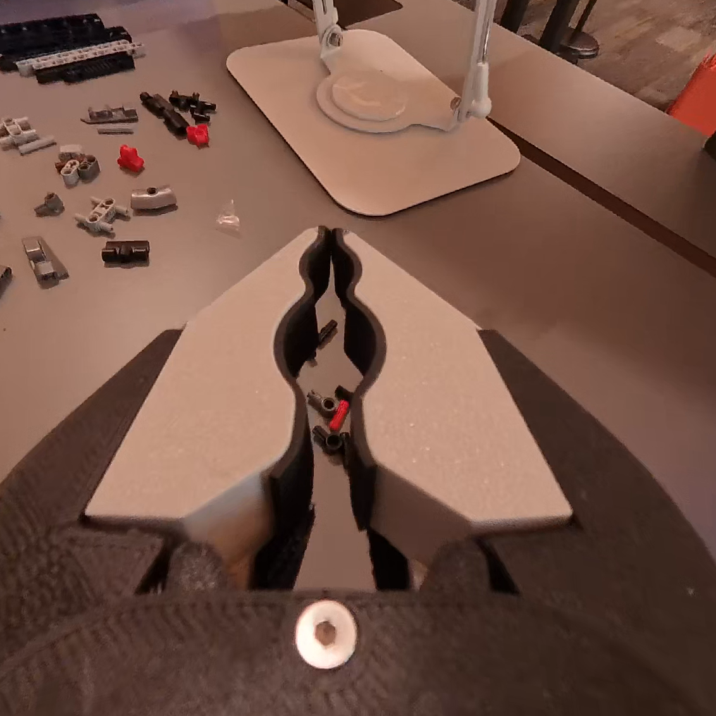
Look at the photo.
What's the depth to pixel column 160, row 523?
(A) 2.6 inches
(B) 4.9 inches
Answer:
A
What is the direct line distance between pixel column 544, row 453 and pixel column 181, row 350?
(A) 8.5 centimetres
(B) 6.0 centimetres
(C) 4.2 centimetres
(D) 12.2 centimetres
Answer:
B
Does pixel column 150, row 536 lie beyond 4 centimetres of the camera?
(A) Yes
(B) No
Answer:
A
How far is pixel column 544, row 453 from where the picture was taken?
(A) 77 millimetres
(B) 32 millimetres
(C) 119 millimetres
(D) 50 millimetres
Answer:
A
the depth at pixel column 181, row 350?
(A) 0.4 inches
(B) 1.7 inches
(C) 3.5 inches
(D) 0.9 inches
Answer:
C
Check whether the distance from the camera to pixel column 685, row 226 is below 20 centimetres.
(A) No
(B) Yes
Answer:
A
